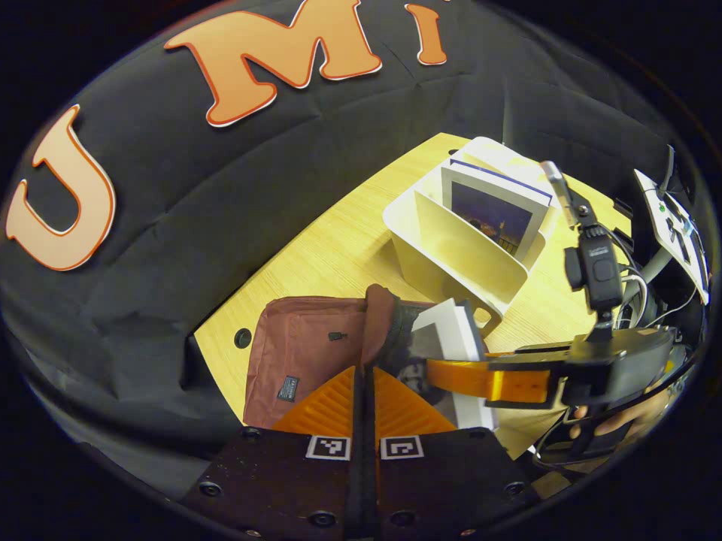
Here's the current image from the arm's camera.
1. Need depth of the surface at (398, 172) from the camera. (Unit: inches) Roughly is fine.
~26 inches
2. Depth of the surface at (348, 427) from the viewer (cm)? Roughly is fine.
~8 centimetres
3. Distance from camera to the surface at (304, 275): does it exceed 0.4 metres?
yes
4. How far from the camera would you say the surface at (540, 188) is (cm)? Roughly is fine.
~34 centimetres
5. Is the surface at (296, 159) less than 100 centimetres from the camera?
yes
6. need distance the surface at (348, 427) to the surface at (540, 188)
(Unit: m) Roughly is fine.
~0.51 metres
